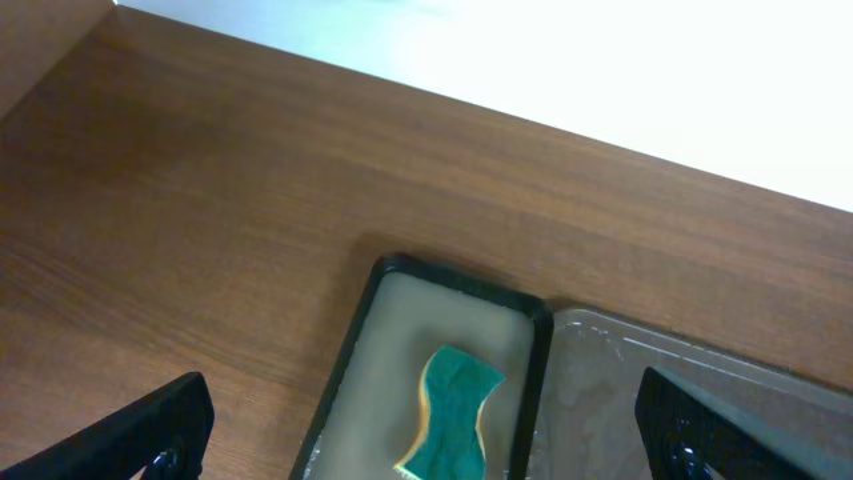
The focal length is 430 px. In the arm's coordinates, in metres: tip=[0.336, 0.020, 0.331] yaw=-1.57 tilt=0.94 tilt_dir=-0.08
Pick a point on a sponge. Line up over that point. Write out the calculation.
Sponge: at (445, 458)
Spot straight below the gripper: (386, 448)
Error right in the picture ≈ 0.051 m
Error up in the picture ≈ -0.008 m
Picture right, in the arm's axes = (cos(yaw), sin(yaw)) = (cos(-1.57), sin(-1.57)) = (0.001, -1.000)
Picture up, in the arm's axes = (-sin(yaw), cos(yaw)) = (1.000, 0.001)
Move = error right × picture right + error up × picture up = 0.051 × (0.001, -1.000) + (-0.008) × (1.000, 0.001) = (-0.008, -0.051) m
Target = tip + move = (0.336, 0.020) + (-0.008, -0.051) = (0.328, -0.031) m
Distance to move = √((-0.008)² + (-0.051)²) = 0.052 m
Lined up before the move (within 0.02 m)? 0.052 ≥ 0.02, so no
